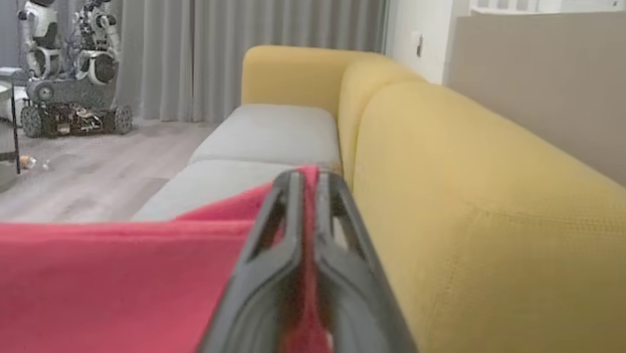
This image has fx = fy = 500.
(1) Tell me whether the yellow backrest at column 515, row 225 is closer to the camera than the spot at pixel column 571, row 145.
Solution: yes
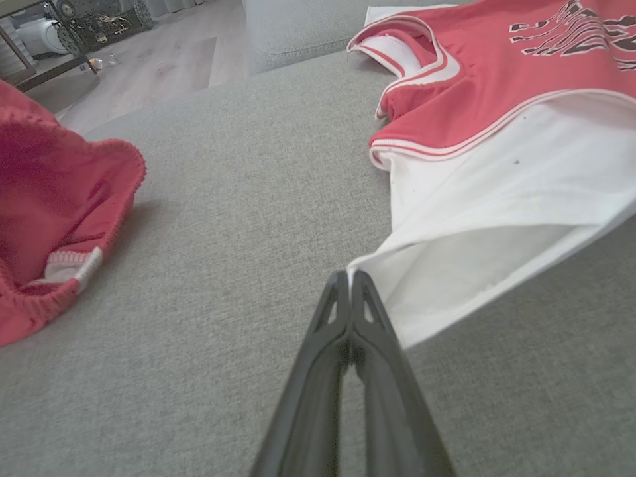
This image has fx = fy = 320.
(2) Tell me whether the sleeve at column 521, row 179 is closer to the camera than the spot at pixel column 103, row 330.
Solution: yes
